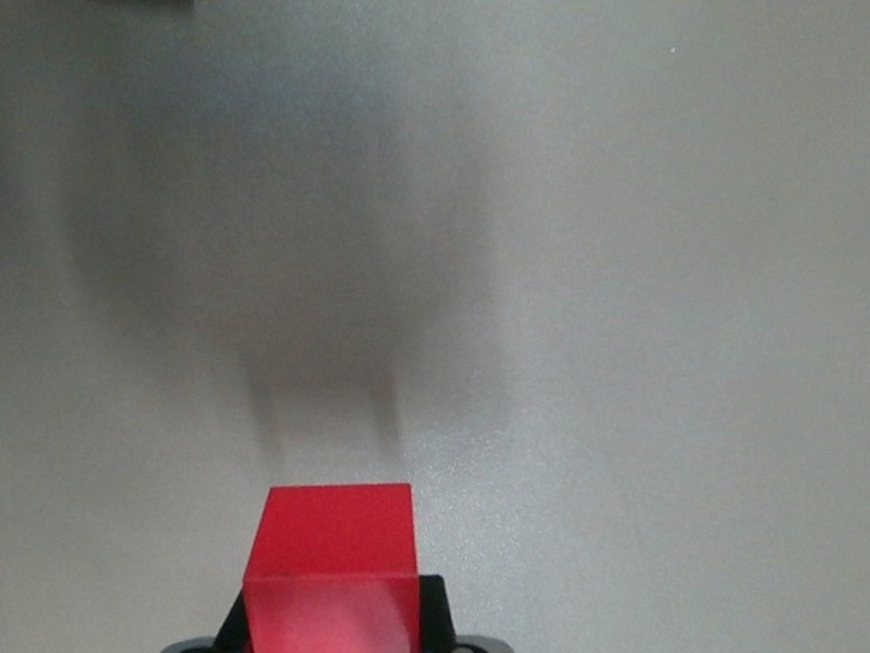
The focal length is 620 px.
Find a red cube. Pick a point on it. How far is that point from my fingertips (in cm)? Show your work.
Where the fingertips would meet: pixel (344, 607), depth ~ 16.4 cm
Red cube: pixel (329, 579), depth ~ 12.6 cm
Ahead = object depth - fingertip depth = 12.6 - 16.4 = -3.8 cm
Right of the fingertips ~ -0.1 cm
Down from the fingertips ~ -2.0 cm
Straight-line distance = sqrt(ahead**2 + right**2 + down**2) = sqrt((-3.8)**2 + (-0.1)**2 + (-2.0)**2) = 4.3 cm
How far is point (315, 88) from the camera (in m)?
0.202
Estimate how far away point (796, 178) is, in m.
0.206
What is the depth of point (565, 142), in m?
0.205
